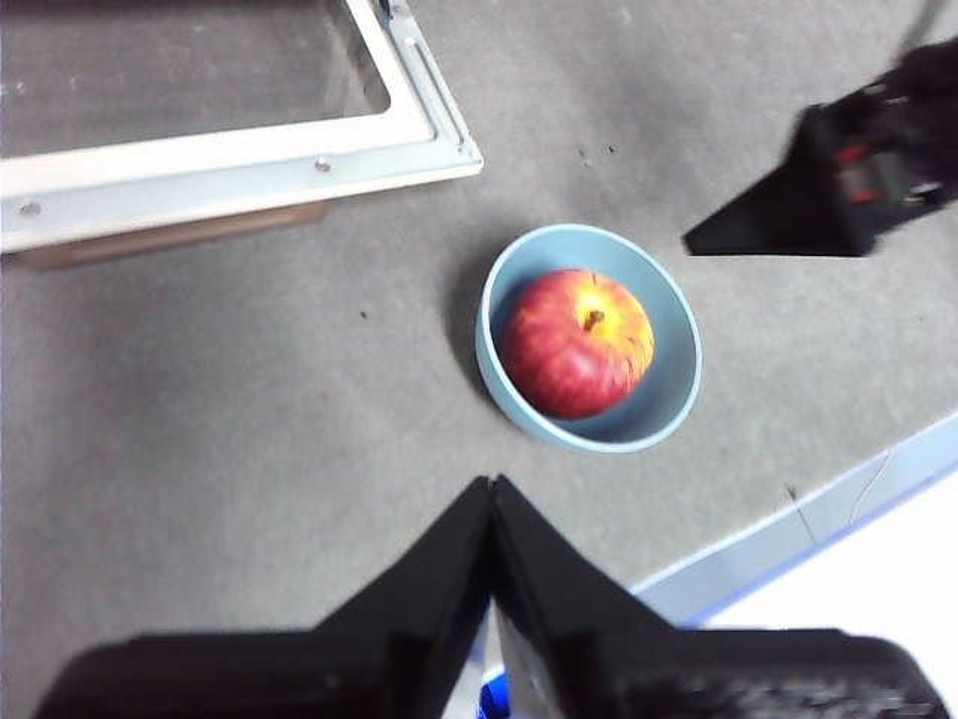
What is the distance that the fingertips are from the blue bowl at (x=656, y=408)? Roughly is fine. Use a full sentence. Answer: Measured at the fingertips, my distance to the blue bowl is 24 centimetres.
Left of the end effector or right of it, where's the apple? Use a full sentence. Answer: To reach the apple, the hand has to go right.
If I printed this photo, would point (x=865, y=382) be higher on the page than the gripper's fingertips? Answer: Yes.
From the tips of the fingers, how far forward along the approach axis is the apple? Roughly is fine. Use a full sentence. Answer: Along where the gripper points, the separation between its tips and the apple is 20 centimetres.
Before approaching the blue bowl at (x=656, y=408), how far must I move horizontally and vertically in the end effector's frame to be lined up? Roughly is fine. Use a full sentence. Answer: The in-plane displacement from the gripper axis to the blue bowl at (x=656, y=408) amounts to 8 centimetres to the right and 7 centimetres down.
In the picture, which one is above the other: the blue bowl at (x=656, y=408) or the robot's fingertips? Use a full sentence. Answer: In the picture, the blue bowl at (x=656, y=408) is above the robot's fingertips.
